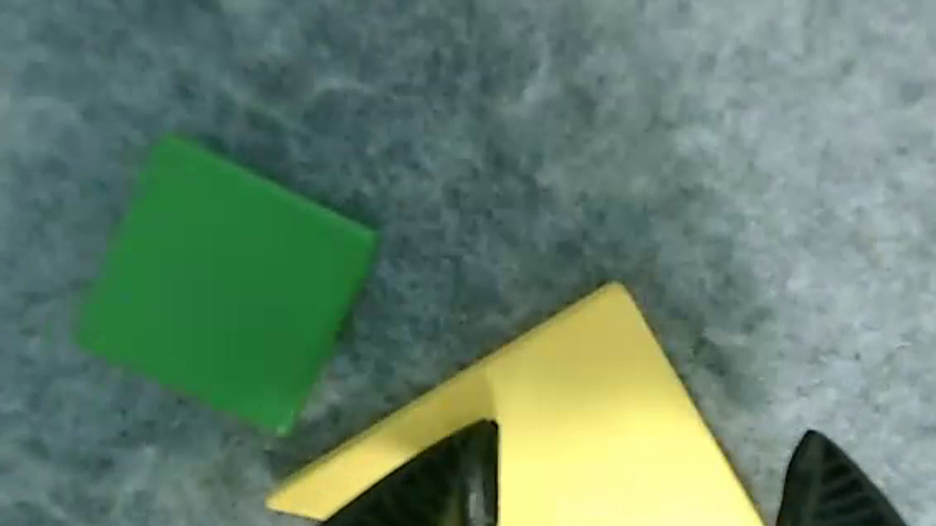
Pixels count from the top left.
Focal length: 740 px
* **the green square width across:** 0.035 m
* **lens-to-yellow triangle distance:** 0.123 m
